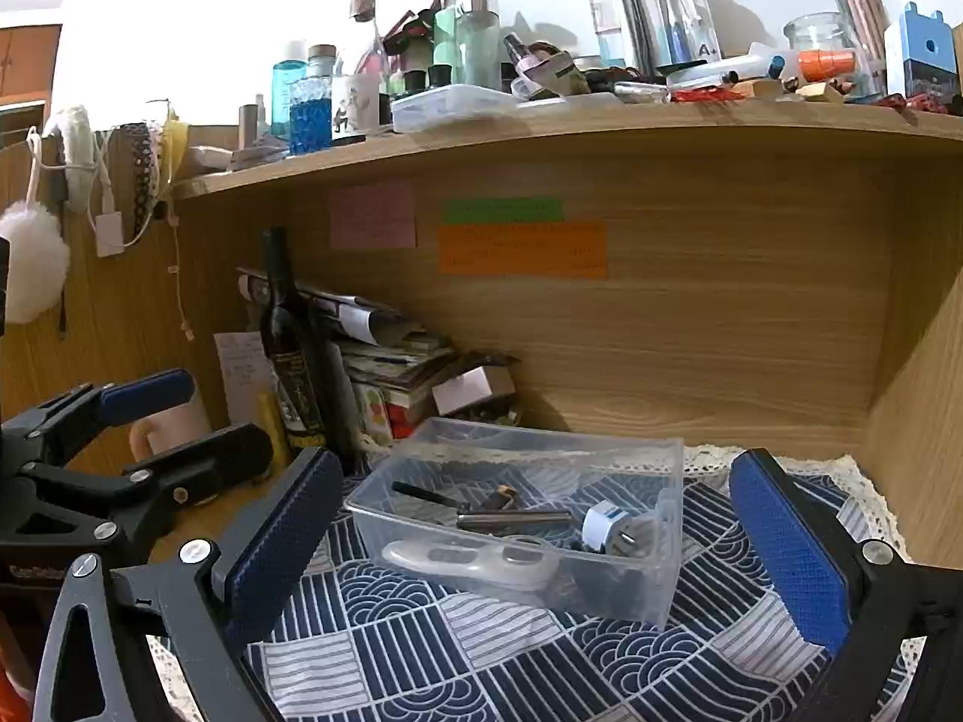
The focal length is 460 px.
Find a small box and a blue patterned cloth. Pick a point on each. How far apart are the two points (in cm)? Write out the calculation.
Small box: pixel (477, 384), depth ~ 50.1 cm
Blue patterned cloth: pixel (423, 693), depth ~ 22.7 cm
Offset across the image ~ 17.8 cm
Depth offset = 50.1 - 22.7 = 27.4 cm
Distance = sqrt(offset across the image**2 + depth offset**2) = sqrt(17.8**2 + 27.4**2) = 32.7 cm
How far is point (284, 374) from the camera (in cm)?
43.5
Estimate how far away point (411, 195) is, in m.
0.543
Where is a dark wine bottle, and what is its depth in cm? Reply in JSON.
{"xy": [293, 347], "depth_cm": 43.6}
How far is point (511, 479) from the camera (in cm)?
47.6
